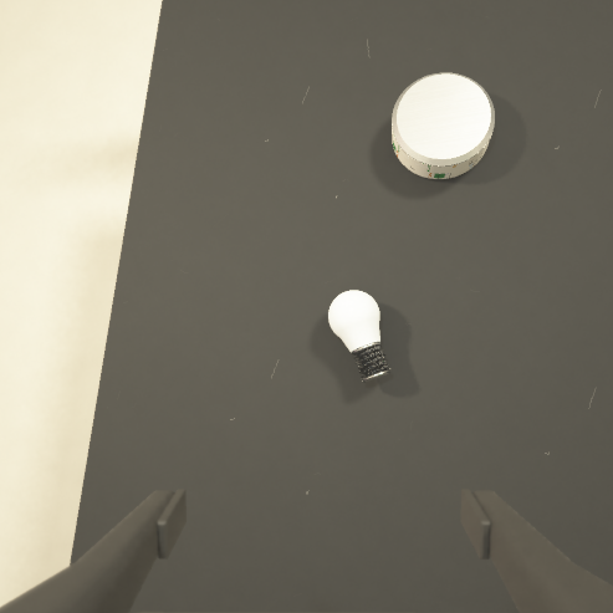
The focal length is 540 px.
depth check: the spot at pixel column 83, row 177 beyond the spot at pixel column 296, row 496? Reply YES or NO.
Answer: YES.
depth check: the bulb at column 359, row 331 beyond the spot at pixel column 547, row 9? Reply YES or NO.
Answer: NO.
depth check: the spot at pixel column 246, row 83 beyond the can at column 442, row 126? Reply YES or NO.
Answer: YES.
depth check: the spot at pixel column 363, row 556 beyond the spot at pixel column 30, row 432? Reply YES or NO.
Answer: NO.
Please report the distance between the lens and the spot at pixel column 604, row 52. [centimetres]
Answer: Approx. 47.4 centimetres.
